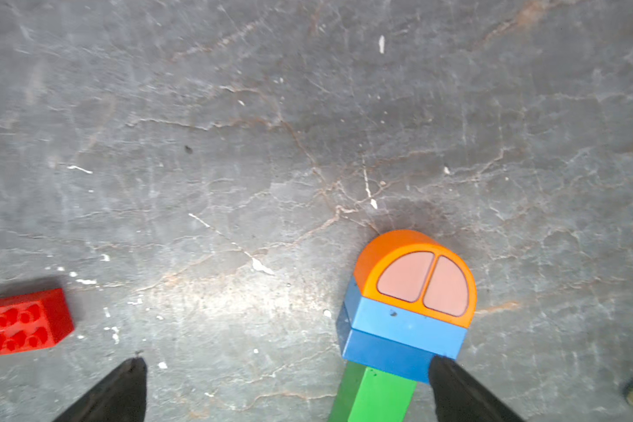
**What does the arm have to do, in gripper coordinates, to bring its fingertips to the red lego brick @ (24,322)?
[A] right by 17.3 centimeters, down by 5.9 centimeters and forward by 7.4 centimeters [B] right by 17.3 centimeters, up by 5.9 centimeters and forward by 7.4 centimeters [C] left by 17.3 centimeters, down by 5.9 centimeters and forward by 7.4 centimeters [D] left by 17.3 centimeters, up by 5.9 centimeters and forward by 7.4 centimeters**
[C] left by 17.3 centimeters, down by 5.9 centimeters and forward by 7.4 centimeters

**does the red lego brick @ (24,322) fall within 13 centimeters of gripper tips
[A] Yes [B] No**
[B] No

